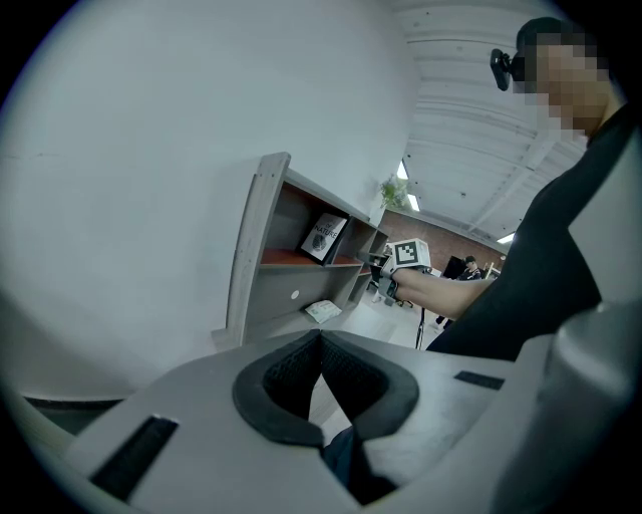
Question: Work out how far the surface at <421, 202> is from the camera's viewpoint. [metres] Just the number.
Answer: 4.14

Question: Work out how far the surface at <222, 225> is from the camera's viewpoint. [metres] Just the number.
Answer: 0.36

Question: Work out how far the surface at <429, 304> is from the camera's viewpoint. [metres] Just the number.
Answer: 0.33

Question: Work out how far the surface at <445, 265> is from the camera's viewpoint. [metres] Just the number.
Answer: 4.60

Question: Work out how far the surface at <446, 261> is from the camera's viewpoint. [metres] Just the number.
Answer: 4.58

Question: Work out how far the surface at <448, 212> is from the camera's viewpoint. [metres] Just the number.
Answer: 3.70

Question: Please report the distance between the lens and the surface at <400, 329>. [metres] Just the number.
Answer: 2.59

